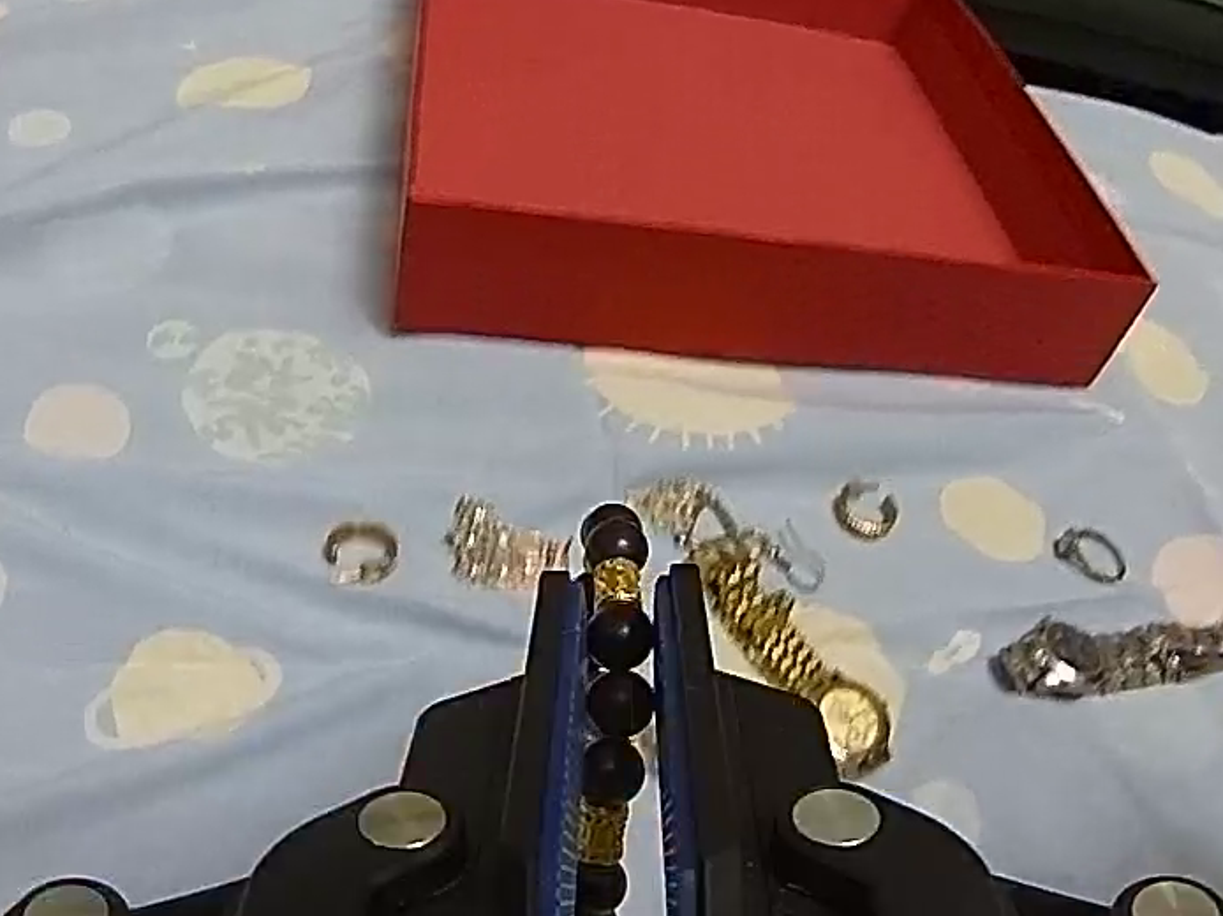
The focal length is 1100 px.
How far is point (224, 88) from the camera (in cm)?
37.8
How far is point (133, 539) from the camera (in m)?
0.239
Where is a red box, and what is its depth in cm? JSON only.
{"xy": [677, 127], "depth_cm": 42.2}
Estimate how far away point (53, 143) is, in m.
0.333
